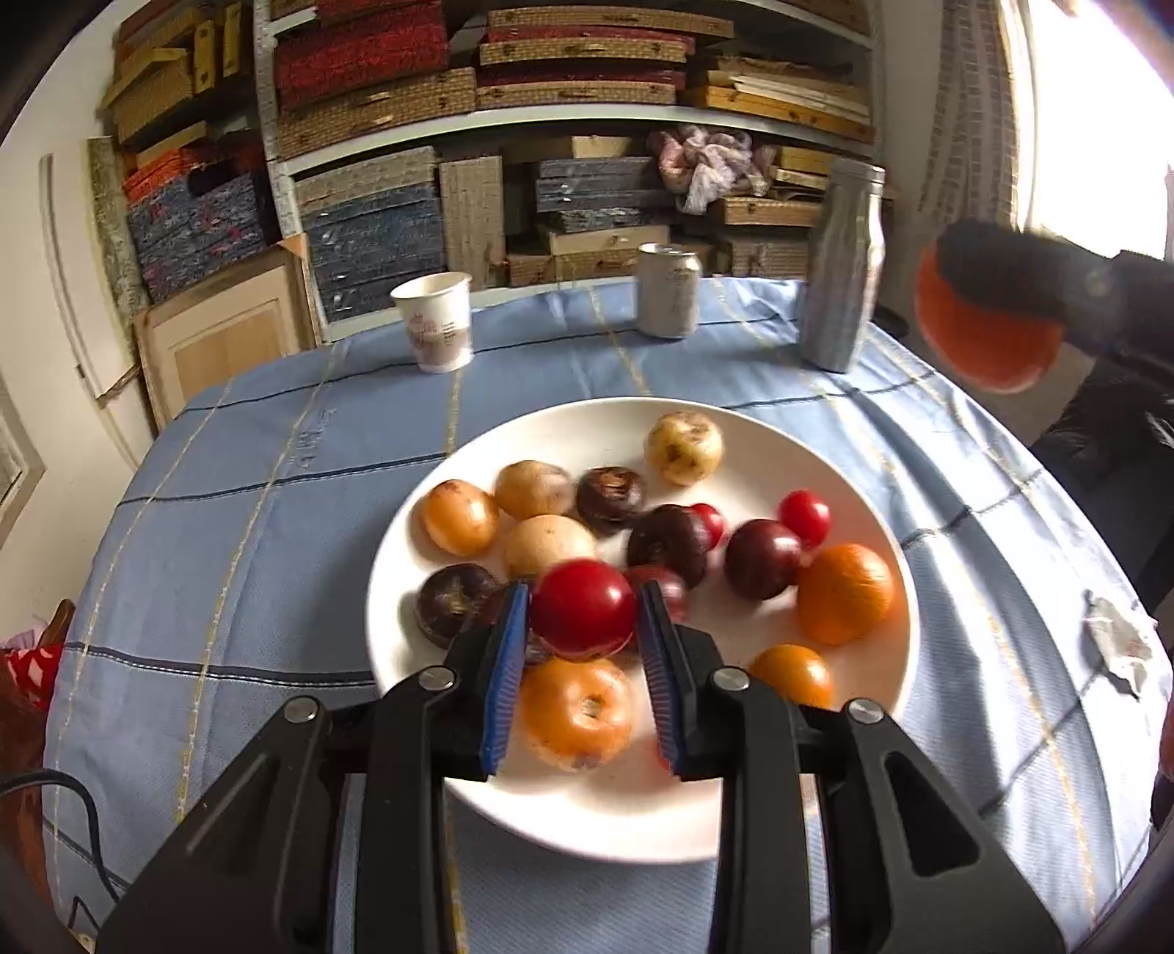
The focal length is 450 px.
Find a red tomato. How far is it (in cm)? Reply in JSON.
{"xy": [582, 609], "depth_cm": 10.9}
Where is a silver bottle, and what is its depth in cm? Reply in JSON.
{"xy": [841, 265], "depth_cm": 32.4}
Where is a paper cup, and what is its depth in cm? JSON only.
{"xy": [434, 321], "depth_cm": 36.6}
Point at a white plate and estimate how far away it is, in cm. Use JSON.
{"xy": [874, 667], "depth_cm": 15.4}
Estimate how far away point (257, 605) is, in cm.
21.5
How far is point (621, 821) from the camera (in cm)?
12.1
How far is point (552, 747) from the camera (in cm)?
13.0
